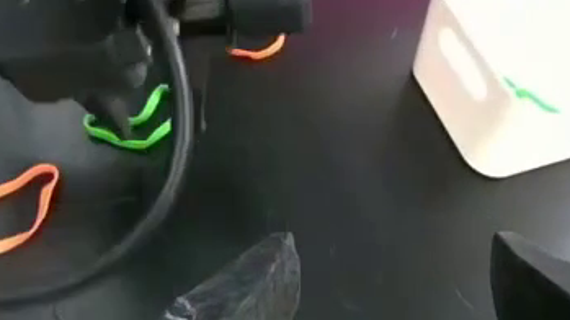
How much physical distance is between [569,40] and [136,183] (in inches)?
14.62

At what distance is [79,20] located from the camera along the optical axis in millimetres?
189

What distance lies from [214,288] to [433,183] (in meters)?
0.300

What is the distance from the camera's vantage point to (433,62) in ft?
1.235

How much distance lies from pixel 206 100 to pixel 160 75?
0.118 feet

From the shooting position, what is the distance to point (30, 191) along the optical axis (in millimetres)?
322

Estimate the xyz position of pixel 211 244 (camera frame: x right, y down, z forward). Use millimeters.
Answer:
(-41, 49, 315)

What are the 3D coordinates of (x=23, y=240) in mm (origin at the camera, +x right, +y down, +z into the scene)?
(-139, 44, 304)

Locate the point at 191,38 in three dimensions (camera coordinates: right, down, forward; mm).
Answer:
(-43, -57, 259)

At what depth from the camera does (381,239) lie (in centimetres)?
32.9

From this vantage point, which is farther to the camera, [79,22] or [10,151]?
[10,151]

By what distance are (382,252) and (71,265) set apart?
0.578 ft

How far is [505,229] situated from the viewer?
0.343 metres

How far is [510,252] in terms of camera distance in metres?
0.092

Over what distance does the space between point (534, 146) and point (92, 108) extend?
0.897ft

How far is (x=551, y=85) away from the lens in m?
0.415

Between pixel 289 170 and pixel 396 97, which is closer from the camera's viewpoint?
pixel 289 170

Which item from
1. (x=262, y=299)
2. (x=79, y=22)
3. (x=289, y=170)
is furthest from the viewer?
(x=289, y=170)

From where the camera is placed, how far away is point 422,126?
38.6cm

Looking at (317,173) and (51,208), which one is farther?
(317,173)

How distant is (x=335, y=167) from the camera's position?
355mm

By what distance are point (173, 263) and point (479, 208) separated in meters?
0.201

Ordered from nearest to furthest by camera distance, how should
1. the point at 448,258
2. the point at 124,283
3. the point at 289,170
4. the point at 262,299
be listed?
the point at 262,299
the point at 124,283
the point at 448,258
the point at 289,170
